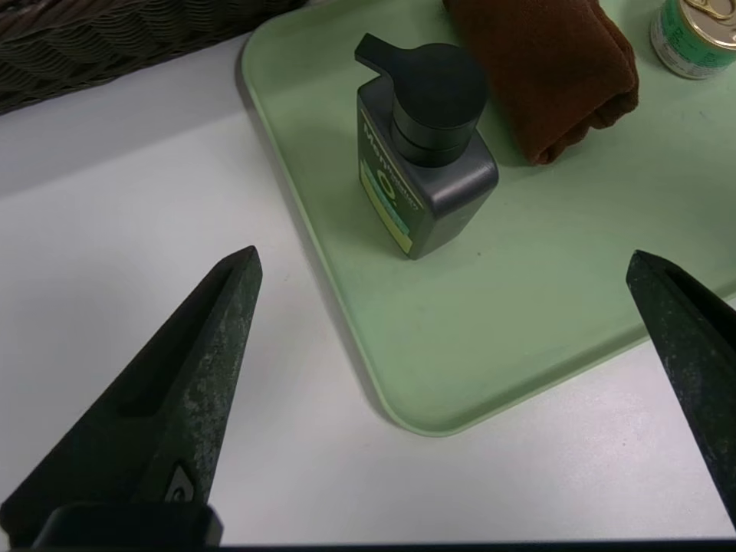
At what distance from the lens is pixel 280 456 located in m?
0.275

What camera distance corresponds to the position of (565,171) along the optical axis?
30.3 cm

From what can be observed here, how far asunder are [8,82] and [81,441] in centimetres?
27.1

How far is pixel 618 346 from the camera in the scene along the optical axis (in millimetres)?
281

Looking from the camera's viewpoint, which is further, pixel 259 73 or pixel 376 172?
pixel 259 73

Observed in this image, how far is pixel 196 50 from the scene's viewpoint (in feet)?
1.046

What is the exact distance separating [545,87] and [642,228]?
0.364 feet

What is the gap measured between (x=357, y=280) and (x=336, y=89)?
0.403 feet

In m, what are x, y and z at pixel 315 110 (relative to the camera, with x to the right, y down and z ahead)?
(-0.032, -0.103, 0.310)

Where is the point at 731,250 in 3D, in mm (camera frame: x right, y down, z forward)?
(231, -16, 294)

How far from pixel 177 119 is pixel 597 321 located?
282 millimetres

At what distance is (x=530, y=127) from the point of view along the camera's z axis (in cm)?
27.0

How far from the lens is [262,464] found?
27.4 centimetres

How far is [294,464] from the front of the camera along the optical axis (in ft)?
0.899

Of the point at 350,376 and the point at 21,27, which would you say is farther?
the point at 350,376

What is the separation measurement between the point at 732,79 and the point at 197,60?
0.355 m

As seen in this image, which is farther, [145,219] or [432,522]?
[145,219]

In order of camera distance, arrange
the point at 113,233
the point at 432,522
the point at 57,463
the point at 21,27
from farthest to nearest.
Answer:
1. the point at 113,233
2. the point at 432,522
3. the point at 21,27
4. the point at 57,463

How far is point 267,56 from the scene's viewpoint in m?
0.315

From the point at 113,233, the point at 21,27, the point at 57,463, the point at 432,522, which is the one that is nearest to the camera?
the point at 57,463

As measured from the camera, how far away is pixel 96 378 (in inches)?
11.13

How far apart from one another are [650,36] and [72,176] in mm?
379

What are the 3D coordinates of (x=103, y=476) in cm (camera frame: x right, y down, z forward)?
(-3.4, 2.6, 6.7)
